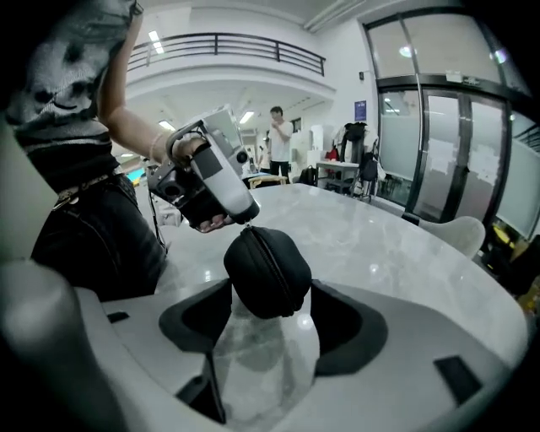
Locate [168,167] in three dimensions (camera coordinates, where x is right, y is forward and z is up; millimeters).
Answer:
(-120, 121, 62)

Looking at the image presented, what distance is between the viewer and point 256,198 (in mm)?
540

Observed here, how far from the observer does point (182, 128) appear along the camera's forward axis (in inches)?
4.43

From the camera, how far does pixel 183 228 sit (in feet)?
1.151

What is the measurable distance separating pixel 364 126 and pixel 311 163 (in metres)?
1.489

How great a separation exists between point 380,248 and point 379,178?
2453mm

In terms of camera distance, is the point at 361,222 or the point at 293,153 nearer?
the point at 361,222

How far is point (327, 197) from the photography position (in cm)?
51.0

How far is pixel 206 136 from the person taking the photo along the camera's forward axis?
11.3 centimetres

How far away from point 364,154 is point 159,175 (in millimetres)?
2827

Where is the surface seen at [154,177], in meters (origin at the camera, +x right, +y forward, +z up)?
(-0.138, 0.118, 0.051)

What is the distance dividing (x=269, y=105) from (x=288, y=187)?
164.27 inches

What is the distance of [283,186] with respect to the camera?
2.302ft

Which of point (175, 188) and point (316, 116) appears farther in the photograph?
point (316, 116)

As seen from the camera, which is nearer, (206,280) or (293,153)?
(206,280)

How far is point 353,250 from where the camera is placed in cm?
22.4

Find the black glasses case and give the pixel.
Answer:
(265,271)

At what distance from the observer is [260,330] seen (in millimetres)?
119
